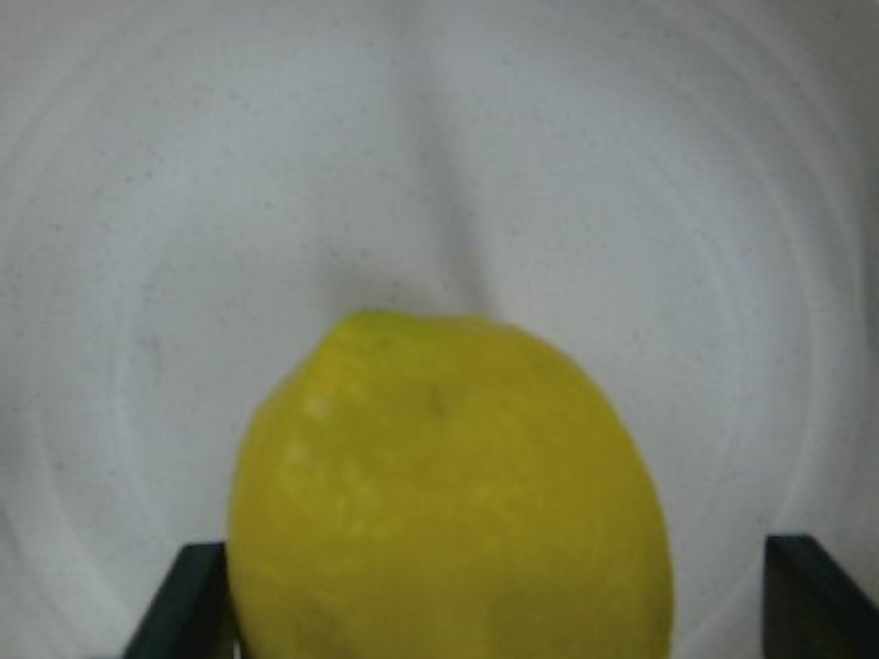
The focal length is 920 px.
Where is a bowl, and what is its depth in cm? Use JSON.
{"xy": [488, 54], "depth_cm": 15.8}
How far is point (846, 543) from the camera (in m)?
0.17
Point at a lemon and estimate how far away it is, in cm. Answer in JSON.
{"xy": [448, 539], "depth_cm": 12.8}
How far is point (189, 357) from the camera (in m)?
0.17
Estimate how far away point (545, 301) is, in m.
0.17
